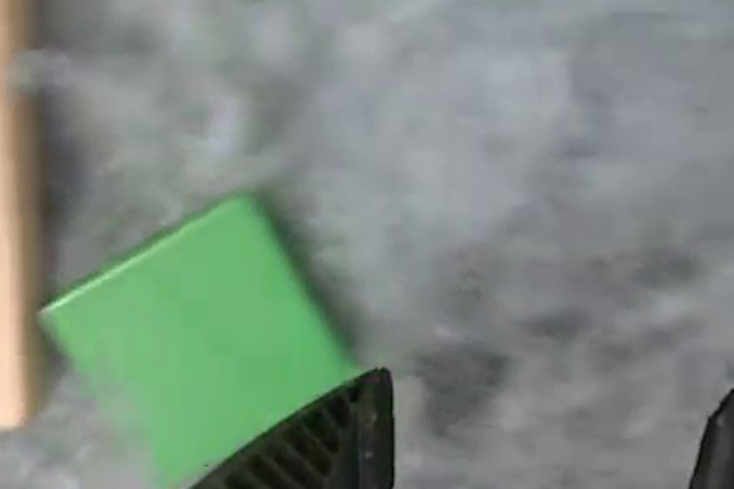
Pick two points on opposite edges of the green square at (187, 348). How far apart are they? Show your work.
True size ≈ 3.7 cm
Opposite edges: (100, 403), (301, 278)
Size in the image = √((301 − 100)² + (403 − 278)²) = 237 px
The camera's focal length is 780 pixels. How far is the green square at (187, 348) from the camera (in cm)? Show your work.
Depth = focal length × true size ÷ size in the image = 780 × 3.7 ÷ 237 = 12.2 cm
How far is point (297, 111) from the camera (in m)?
0.13
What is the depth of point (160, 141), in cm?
12.5
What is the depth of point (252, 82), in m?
0.12
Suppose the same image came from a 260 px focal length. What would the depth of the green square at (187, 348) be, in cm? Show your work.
Depth = focal length × true size ÷ size in the image = 260 × 3.7 ÷ 237 = 4.1 cm
